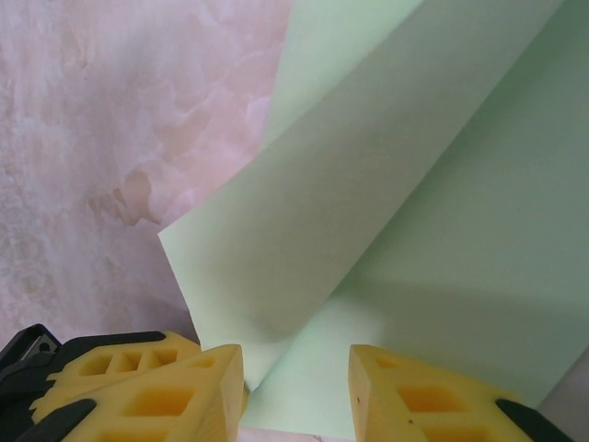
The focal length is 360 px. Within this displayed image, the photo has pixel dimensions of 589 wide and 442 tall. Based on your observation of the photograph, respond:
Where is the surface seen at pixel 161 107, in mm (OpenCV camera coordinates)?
(-54, -48, 146)

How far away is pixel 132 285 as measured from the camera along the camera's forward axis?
0.631 feet

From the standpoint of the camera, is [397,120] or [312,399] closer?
[397,120]

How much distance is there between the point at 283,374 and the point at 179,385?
0.209 ft

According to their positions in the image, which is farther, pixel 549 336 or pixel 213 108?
pixel 213 108

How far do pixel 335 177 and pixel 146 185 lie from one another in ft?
0.335

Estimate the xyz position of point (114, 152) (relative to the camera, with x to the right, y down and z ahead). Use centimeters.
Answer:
(-8.9, -3.6, 17.8)

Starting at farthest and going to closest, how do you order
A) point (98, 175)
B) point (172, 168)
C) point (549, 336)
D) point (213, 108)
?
point (98, 175) > point (172, 168) > point (213, 108) > point (549, 336)

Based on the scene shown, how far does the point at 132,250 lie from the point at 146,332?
53mm

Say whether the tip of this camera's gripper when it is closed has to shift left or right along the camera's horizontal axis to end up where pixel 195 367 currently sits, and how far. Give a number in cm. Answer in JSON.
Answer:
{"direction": "left", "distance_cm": 2.2}

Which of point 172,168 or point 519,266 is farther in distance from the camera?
point 172,168

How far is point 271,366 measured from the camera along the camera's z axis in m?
0.130

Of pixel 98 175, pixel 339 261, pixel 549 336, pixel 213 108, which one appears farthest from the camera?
pixel 98 175

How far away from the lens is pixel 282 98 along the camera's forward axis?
106 millimetres

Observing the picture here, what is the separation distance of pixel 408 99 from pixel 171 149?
100 millimetres

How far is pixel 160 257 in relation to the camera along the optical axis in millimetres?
168

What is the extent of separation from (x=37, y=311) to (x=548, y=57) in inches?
15.87

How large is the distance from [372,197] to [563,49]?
0.048 meters

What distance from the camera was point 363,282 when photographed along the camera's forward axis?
10.0cm

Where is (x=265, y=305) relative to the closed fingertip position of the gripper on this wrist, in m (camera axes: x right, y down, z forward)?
(-0.011, -0.008, 0.031)

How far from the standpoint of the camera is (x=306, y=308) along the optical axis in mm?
114

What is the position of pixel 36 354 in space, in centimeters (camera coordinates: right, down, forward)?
(-10.4, 5.2, 14.4)

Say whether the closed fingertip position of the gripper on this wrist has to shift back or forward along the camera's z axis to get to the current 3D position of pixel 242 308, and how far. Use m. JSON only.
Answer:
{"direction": "forward", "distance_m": 0.040}

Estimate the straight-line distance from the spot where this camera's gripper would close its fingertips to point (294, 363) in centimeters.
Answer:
3.2

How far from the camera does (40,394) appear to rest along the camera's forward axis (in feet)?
0.403

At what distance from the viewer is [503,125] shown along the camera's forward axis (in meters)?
0.073

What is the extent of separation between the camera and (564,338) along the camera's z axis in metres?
0.072
